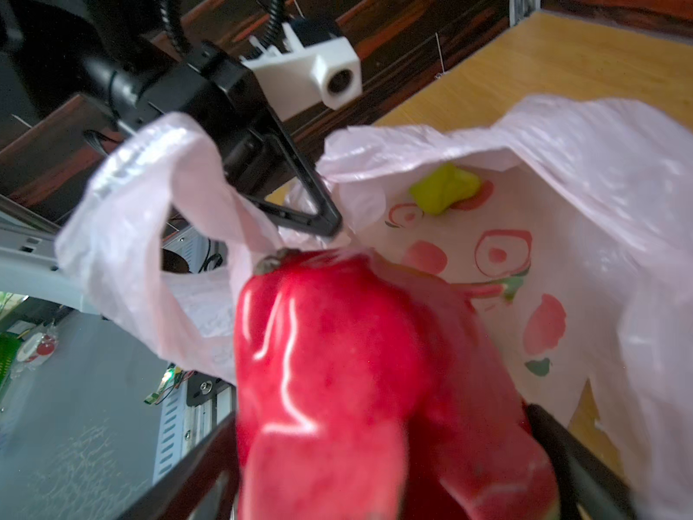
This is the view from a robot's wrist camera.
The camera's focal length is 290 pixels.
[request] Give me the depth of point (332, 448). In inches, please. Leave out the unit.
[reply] 2.3
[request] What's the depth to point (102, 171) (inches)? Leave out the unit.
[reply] 4.2
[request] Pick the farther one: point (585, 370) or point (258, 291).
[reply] point (585, 370)
